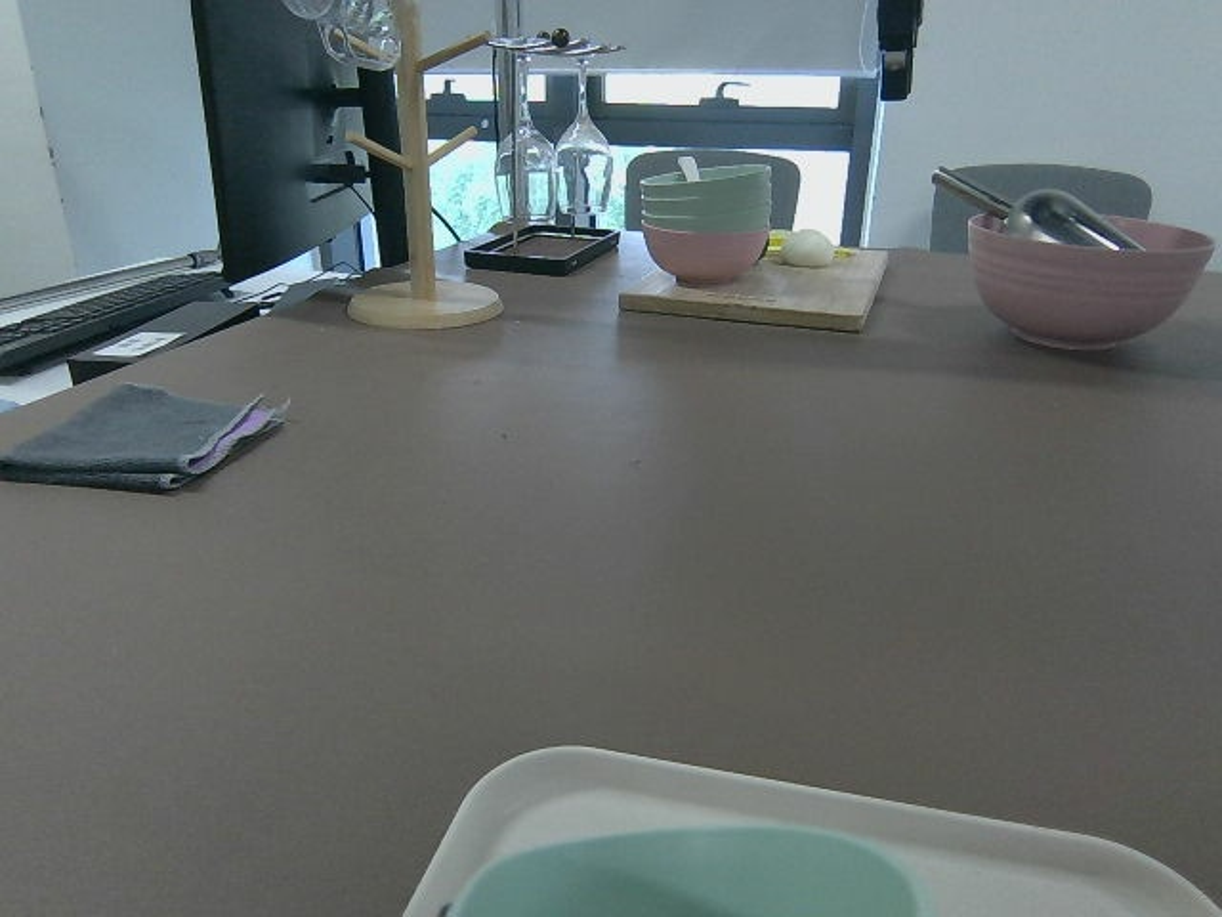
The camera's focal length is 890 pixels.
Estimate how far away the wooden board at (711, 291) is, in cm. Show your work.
Real span ≈ 25.6 cm
Endpoints: (621, 291), (875, 291)
Span in the image = 875 − 621 = 254 px
Distance = focal length × real span ÷ span in the image = 890 × 25.6 ÷ 254 = 89.7 cm
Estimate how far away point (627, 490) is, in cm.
50.5
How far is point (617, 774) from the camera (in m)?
0.29
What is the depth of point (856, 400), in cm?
64.7
